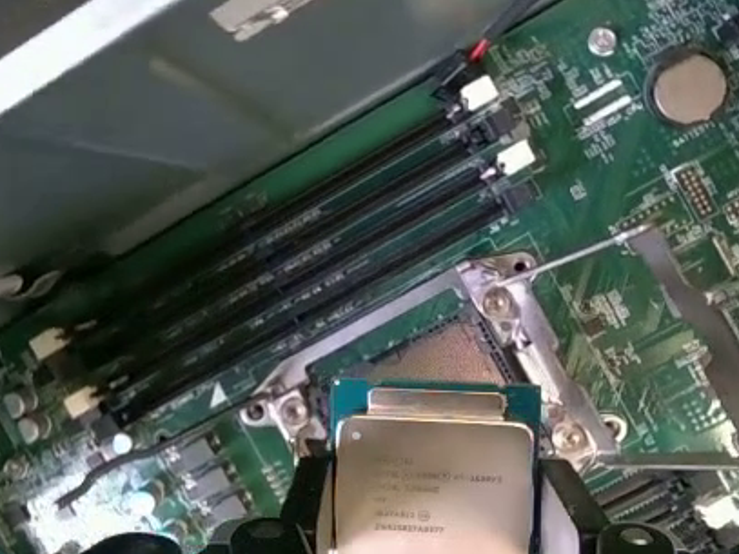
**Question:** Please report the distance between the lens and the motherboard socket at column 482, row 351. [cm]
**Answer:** 21.7 centimetres

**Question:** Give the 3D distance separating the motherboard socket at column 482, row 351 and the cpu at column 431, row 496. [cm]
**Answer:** 8.3 centimetres

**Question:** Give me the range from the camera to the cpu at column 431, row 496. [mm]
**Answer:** 139 millimetres

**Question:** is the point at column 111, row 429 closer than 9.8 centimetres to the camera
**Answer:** no

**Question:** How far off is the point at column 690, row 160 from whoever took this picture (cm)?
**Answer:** 21.1 centimetres

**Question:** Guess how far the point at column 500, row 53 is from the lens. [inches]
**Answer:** 8.5 inches

